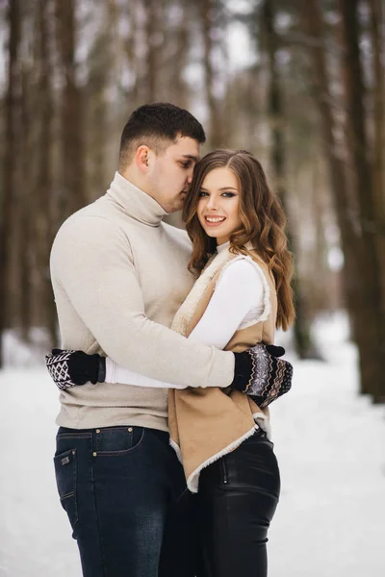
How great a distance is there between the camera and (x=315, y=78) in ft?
38.6

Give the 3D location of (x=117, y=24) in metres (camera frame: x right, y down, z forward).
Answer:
(-1.60, -5.68, 14.98)

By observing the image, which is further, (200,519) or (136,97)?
(136,97)

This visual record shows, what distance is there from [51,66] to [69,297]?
509 inches

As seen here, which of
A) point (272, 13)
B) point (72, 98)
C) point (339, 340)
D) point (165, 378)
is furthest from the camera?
point (339, 340)

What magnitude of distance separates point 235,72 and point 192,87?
1444mm

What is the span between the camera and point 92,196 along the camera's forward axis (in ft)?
63.0

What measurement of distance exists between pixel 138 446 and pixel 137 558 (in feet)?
1.20

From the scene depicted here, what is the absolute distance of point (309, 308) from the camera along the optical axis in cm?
2597

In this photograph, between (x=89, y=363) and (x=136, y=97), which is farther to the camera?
(x=136, y=97)

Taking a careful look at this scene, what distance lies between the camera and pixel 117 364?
2373 mm

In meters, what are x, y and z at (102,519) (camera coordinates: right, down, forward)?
(-0.30, 0.78, 2.34)

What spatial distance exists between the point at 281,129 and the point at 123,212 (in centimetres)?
1231

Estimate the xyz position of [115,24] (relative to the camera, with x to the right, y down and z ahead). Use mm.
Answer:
(-1642, -5598, 14750)

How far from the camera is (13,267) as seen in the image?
88.6ft

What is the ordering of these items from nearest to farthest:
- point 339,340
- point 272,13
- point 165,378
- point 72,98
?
point 165,378
point 72,98
point 272,13
point 339,340

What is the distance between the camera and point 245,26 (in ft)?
53.3

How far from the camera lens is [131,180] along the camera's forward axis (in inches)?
106

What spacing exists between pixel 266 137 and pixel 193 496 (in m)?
20.5

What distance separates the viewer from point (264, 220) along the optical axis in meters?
2.66

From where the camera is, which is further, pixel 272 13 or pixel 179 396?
pixel 272 13

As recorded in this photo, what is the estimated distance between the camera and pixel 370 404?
923 cm

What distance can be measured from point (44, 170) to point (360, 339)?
32.0 ft
